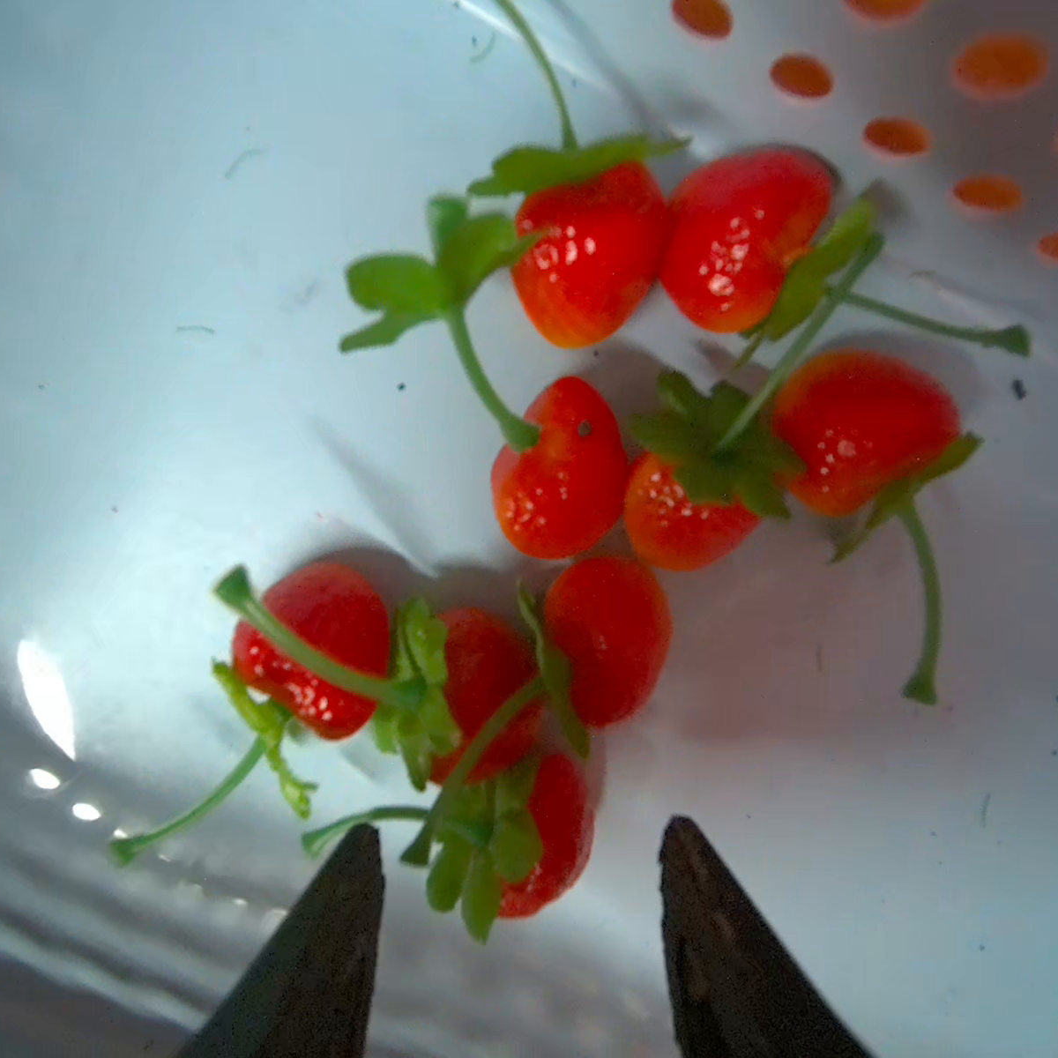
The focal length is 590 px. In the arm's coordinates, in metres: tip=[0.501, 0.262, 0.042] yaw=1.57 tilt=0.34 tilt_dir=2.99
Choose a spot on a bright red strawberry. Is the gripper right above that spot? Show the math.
Bright red strawberry: at (750, 207)
Where the gripper would land: (531, 859)
Error right in the image ≈ 0.031 m
Error up in the image ≈ 0.093 m
Image right, in the arm's axes = (cos(yaw), sin(yaw)) = (cos(1.57), sin(1.57)) = (0.001, 1.000)
Image up, in the arm's axes = (-sin(yaw), cos(yaw)) = (-1.000, 0.001)
Move = error right × image right + error up × image up = 0.031 × (0.001, 1.000) + 0.093 × (-1.000, 0.001) = (-0.093, 0.031) m
New position = tip + move = (0.501, 0.262) + (-0.093, 0.031) = (0.408, 0.293) m
Distance to move = √((-0.093)² + 0.031²) = 0.098 m
Lined up (within 0.02 m)? 0.098 ≥ 0.02, so no
